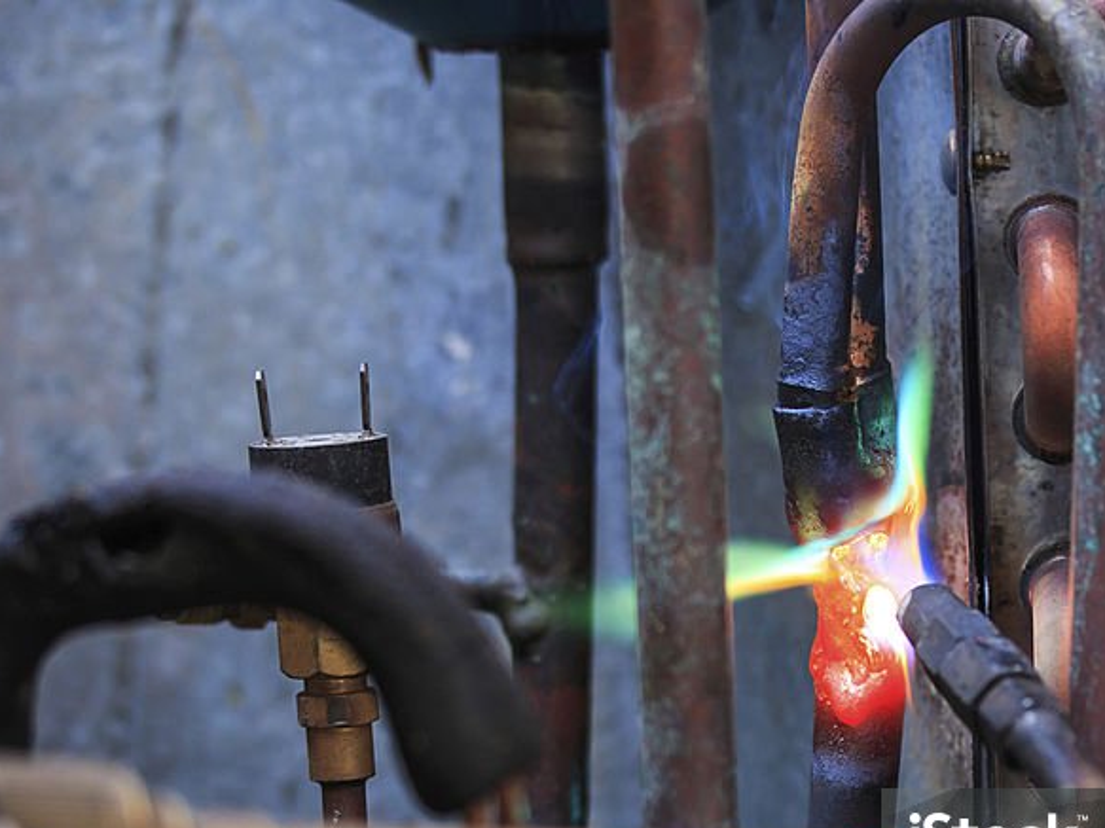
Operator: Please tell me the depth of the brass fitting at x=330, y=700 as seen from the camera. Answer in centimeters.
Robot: 49.1 centimeters
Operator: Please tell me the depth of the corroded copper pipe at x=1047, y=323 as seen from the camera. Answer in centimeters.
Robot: 50.2 centimeters
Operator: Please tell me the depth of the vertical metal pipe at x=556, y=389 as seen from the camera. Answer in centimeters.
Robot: 53.6 centimeters
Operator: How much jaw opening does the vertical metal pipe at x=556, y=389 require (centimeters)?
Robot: 1.4 centimeters
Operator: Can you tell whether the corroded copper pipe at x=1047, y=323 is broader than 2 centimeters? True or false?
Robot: False
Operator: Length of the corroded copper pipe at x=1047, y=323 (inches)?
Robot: 1.7 inches
